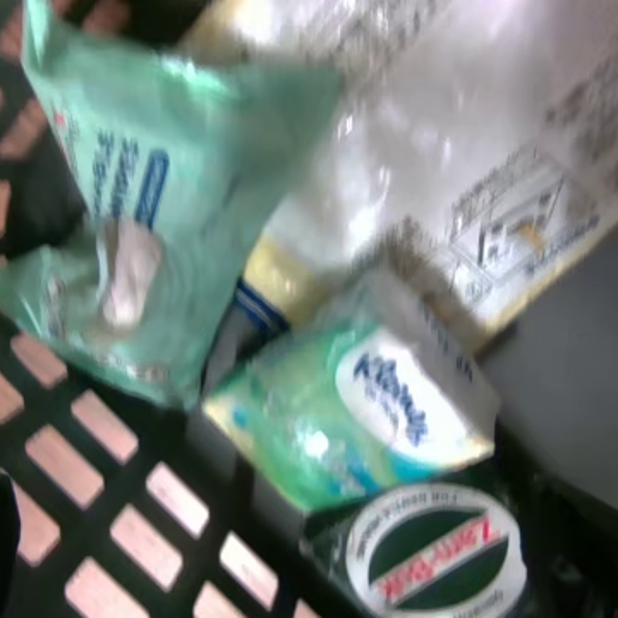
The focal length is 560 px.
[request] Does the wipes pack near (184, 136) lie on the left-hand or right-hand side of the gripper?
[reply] left
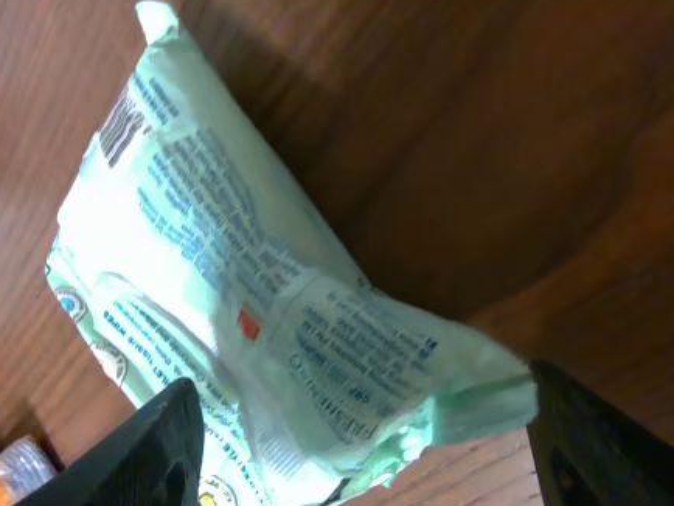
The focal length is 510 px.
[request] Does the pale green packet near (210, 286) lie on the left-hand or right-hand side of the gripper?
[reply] left
